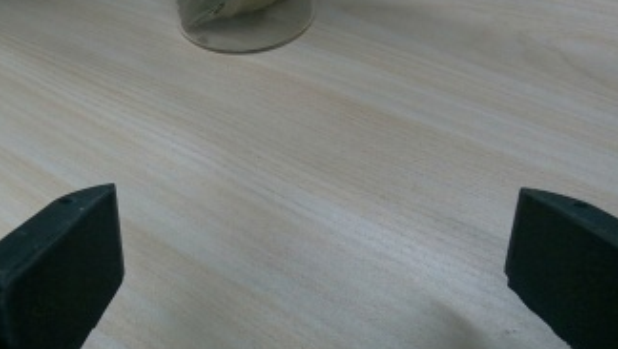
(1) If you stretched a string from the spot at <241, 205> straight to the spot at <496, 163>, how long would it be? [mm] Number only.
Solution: 86
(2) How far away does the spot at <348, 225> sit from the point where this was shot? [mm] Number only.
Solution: 128
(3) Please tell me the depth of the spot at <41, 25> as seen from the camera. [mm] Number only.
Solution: 185
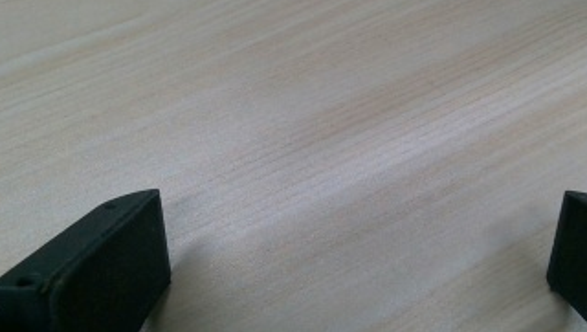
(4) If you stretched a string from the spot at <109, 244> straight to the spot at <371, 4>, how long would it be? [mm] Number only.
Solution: 116
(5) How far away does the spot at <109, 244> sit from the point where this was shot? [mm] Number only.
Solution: 70
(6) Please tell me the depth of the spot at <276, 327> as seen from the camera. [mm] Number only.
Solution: 92
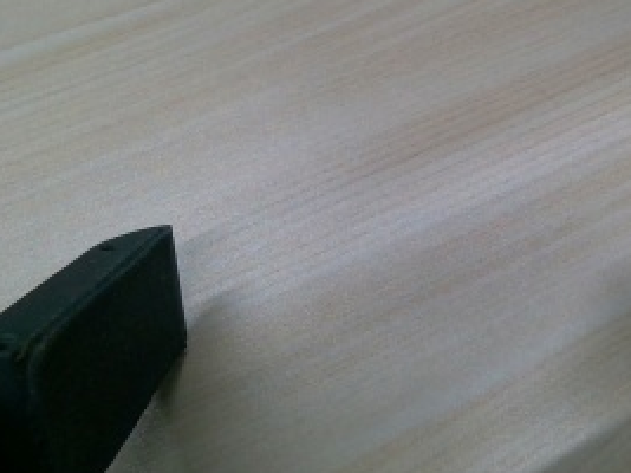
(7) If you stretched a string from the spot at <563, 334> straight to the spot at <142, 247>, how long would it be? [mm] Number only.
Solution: 76
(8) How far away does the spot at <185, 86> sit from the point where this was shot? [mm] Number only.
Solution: 128
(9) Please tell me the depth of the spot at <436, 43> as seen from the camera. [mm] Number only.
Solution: 126
